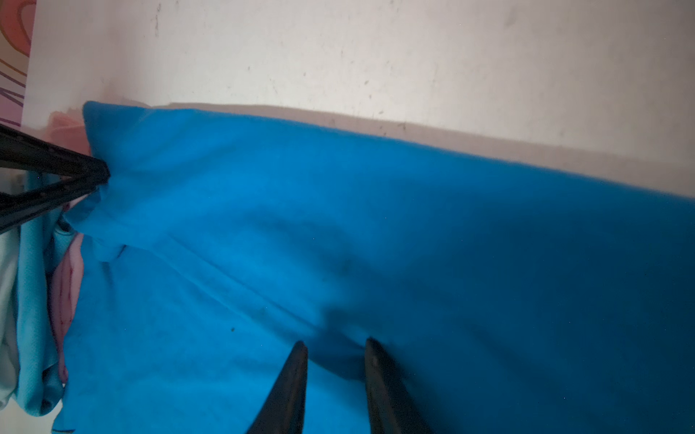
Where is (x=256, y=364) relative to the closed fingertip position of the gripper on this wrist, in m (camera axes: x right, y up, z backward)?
(-0.035, -0.015, -0.022)

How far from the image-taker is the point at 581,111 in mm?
72

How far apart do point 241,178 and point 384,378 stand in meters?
0.098

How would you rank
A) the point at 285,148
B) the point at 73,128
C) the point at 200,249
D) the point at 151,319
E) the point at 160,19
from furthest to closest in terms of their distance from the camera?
the point at 73,128 > the point at 160,19 > the point at 151,319 > the point at 200,249 > the point at 285,148

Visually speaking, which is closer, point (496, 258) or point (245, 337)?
point (496, 258)

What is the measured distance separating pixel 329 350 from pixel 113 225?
168 mm

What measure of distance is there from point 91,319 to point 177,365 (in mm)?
120

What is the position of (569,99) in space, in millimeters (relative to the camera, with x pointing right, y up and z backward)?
(71, 33, -73)

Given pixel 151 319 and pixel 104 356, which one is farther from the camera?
pixel 104 356

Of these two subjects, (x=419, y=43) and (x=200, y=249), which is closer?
(x=419, y=43)

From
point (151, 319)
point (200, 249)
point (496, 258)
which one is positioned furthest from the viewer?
point (151, 319)

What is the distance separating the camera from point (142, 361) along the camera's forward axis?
0.160 metres

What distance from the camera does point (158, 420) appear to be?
150 mm

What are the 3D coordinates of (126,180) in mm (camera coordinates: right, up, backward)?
(-140, 23, -166)

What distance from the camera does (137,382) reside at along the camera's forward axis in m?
0.161

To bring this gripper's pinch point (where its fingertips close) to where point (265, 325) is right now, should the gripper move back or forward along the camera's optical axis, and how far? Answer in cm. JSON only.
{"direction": "forward", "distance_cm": 1.9}

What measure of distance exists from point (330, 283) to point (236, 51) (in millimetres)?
130

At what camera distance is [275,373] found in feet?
0.369

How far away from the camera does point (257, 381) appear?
0.116m

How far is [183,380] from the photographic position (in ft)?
0.448

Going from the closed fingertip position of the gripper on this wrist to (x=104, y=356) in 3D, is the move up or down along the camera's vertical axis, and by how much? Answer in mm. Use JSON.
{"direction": "down", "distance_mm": 49}

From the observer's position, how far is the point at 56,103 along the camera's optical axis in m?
0.268

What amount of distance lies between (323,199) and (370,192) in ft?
0.066

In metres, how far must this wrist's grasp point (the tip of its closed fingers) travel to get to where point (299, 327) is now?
0.020

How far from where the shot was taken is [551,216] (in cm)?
7.1

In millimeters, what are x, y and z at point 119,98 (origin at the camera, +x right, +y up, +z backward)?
(-175, 92, -200)

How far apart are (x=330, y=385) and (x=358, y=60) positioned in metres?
0.129
